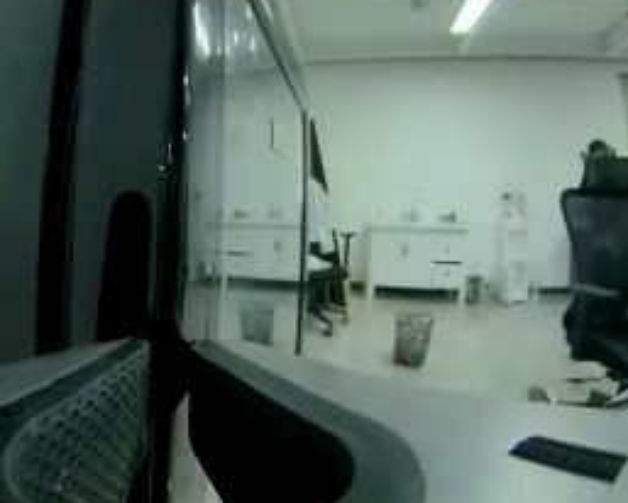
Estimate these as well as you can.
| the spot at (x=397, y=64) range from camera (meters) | 4.093 |
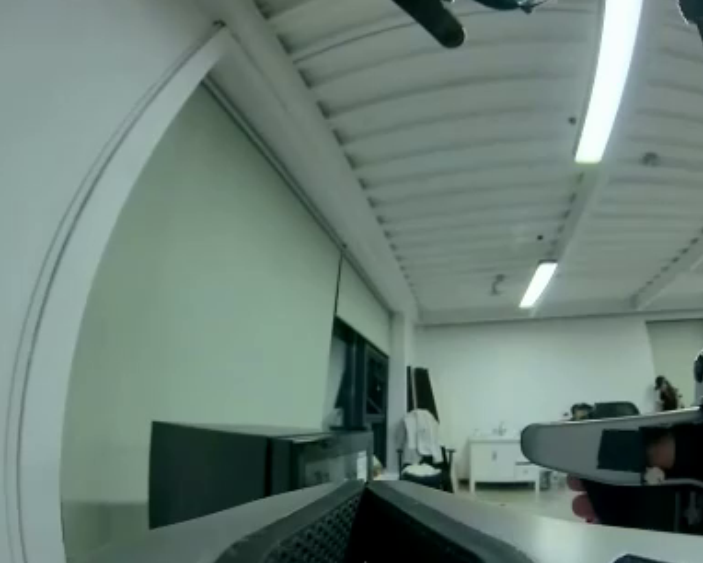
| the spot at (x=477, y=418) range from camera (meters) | 3.570 |
